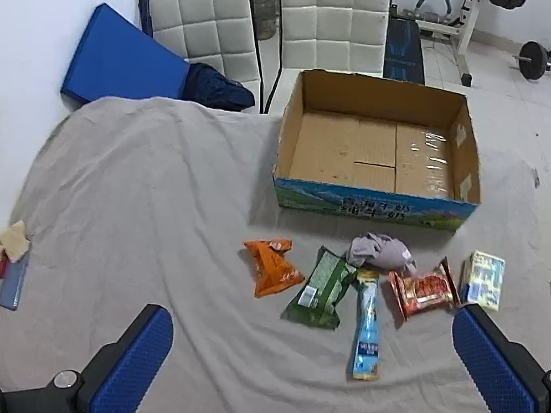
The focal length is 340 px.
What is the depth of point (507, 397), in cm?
7.1
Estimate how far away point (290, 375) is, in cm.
44.3
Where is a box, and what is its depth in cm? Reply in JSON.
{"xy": [366, 146], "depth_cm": 64.2}
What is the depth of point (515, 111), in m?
1.71
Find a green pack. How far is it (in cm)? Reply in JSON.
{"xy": [332, 275], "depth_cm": 49.2}
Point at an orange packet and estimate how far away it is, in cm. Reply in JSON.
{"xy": [277, 273], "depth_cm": 49.9}
